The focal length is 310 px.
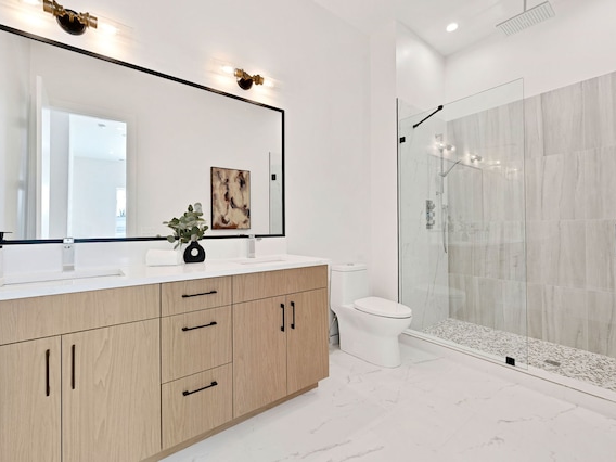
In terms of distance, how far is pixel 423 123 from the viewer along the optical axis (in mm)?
3041

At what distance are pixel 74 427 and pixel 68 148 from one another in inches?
50.0

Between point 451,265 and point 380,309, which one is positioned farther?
point 451,265

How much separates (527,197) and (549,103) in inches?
33.7

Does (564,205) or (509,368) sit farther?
(564,205)

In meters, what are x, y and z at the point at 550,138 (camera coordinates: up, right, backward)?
(0.84, 2.18, -2.86)

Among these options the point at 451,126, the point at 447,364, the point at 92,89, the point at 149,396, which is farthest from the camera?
the point at 451,126

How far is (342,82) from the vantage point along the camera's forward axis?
2857mm

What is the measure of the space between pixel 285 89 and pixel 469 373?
2575mm

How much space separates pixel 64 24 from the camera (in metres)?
1.48

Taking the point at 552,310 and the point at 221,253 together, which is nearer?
the point at 221,253

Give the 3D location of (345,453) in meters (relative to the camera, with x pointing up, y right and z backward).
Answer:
(-1.05, 0.17, -1.47)

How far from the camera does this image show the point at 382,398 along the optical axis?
1.95 m

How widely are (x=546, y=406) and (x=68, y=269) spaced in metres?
2.77

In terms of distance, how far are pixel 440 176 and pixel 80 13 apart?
295 centimetres

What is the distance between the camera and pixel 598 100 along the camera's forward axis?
261cm

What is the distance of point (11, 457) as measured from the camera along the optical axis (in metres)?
1.01

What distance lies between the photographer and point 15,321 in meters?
1.02

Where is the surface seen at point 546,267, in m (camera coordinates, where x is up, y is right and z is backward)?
(-0.33, 2.17, -2.90)

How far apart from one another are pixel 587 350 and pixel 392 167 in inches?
87.5

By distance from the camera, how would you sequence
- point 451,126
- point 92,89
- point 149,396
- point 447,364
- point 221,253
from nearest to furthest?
point 149,396
point 92,89
point 221,253
point 447,364
point 451,126

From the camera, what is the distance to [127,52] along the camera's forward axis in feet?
5.58

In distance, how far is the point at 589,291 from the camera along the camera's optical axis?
267 centimetres
